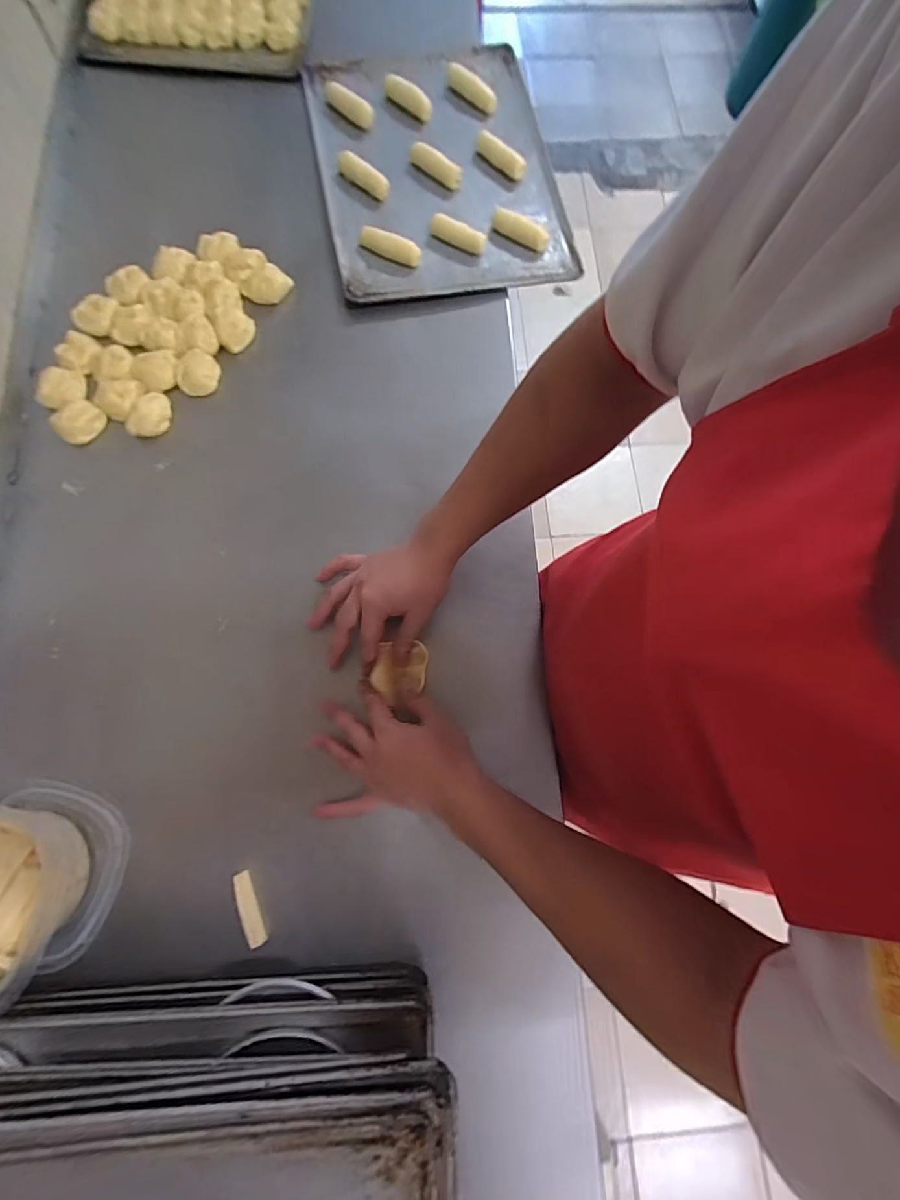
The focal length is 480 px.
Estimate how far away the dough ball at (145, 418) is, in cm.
57.7
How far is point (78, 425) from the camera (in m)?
0.557
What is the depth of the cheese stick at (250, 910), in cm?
45.7
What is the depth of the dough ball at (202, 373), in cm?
59.3
